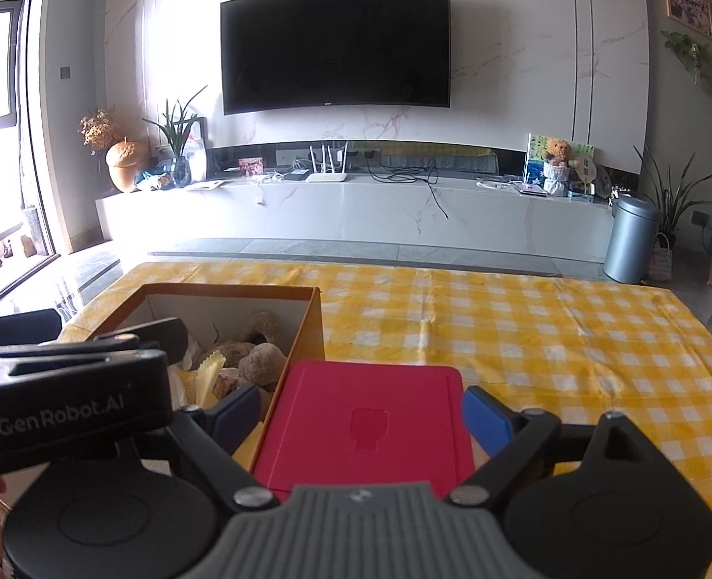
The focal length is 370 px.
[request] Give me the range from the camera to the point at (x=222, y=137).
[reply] 1.897 m.
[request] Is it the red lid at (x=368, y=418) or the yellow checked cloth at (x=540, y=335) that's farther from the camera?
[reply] The yellow checked cloth.
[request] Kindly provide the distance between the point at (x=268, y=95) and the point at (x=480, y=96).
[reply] 1.065 m.
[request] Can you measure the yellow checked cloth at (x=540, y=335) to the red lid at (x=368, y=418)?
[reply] 0.345 m.
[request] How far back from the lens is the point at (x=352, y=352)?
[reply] 0.435 m.
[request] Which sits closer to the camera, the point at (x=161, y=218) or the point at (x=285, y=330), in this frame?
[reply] The point at (x=285, y=330).
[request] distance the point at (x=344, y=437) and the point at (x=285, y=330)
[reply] 0.189 m.
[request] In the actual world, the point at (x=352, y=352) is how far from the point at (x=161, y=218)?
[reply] 1.936 m.
